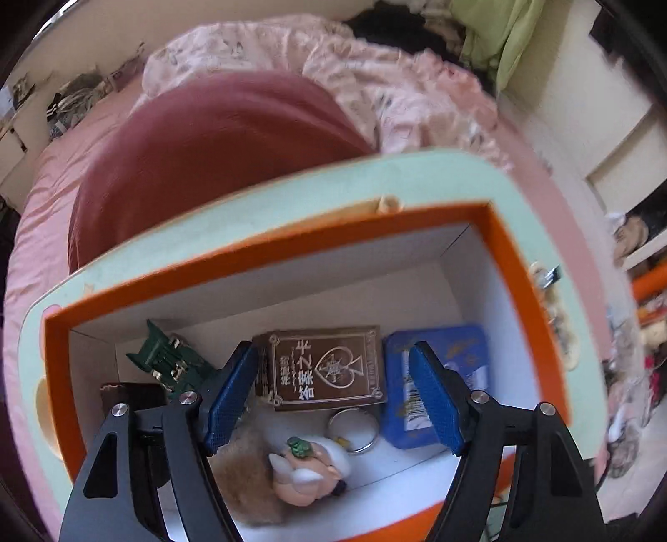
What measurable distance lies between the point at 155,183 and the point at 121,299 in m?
0.103

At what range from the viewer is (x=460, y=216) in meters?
0.112

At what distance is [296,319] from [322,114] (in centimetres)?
17.3

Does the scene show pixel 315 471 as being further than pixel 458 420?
Yes

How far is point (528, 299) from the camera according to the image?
9.4 cm

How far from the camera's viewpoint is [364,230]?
0.104m

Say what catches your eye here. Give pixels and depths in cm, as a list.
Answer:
- orange box (267,250): 9.7 cm

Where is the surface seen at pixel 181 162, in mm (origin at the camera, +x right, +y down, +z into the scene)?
(-110, -85, 149)

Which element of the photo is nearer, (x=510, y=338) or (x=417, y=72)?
(x=510, y=338)

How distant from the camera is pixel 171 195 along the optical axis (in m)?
0.154

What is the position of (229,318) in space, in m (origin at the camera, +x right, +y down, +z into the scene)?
(-0.059, 0.023, 0.138)

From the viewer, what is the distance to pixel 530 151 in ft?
2.013

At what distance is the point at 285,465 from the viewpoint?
0.286 ft

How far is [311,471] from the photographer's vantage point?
0.281 ft

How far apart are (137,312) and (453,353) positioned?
0.167 meters

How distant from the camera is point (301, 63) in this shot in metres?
0.352

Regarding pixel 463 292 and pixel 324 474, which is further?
pixel 463 292

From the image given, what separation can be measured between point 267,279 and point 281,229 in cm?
5.5
